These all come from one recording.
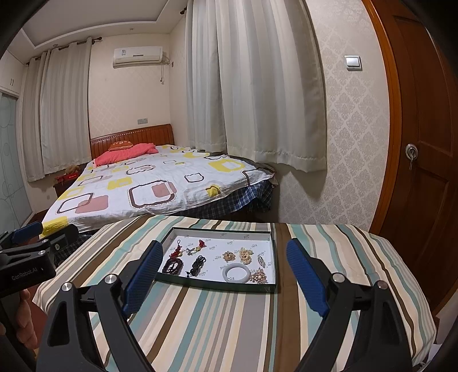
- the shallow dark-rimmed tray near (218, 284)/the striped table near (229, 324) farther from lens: the shallow dark-rimmed tray
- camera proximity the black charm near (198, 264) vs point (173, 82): the black charm near (198, 264)
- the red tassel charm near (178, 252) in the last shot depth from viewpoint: 19.6 inches
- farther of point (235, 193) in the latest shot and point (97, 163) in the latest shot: point (97, 163) in the latest shot
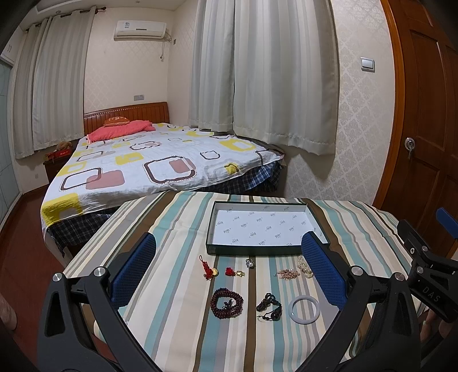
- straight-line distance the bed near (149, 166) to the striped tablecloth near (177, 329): 31.1 inches
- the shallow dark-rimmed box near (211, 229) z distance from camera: 19.5 inches
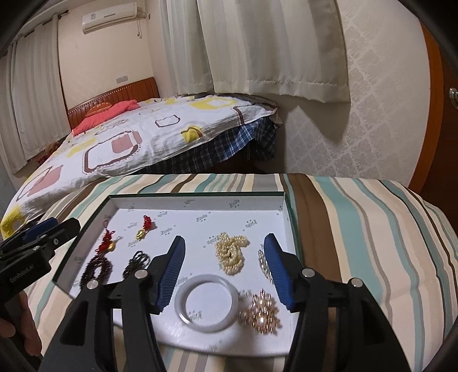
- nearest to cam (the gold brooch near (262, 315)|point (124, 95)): the gold brooch near (262, 315)
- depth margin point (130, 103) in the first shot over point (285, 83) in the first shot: 58.2 inches
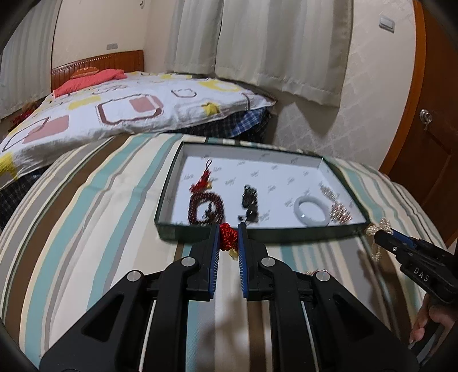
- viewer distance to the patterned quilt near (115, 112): 19.8 inches
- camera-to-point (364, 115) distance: 25.3 inches
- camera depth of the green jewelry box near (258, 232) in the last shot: 7.9 inches
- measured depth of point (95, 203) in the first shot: 29.5 inches
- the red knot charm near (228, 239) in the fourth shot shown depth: 4.7 inches
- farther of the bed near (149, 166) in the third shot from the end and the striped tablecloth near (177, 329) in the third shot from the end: the bed
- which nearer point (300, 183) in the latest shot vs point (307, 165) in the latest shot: point (300, 183) in the latest shot
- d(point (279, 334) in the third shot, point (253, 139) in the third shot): 27.2 inches
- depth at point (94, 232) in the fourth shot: 7.3 inches
